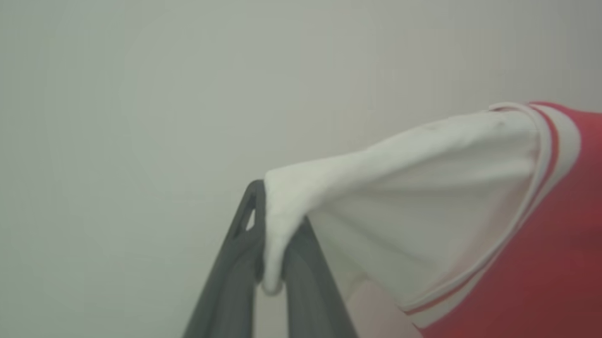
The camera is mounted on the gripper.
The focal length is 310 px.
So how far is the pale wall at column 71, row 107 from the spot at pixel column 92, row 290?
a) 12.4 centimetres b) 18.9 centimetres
b)
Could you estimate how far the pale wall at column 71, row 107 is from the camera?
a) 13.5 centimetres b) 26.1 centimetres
b)
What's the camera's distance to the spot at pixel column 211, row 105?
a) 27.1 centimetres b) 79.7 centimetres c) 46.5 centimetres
a)
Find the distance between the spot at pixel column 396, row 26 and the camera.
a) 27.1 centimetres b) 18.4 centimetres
a)
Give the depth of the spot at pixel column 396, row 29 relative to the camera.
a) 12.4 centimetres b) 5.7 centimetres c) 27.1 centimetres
c)
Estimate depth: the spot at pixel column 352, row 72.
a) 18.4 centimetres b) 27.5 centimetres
b)
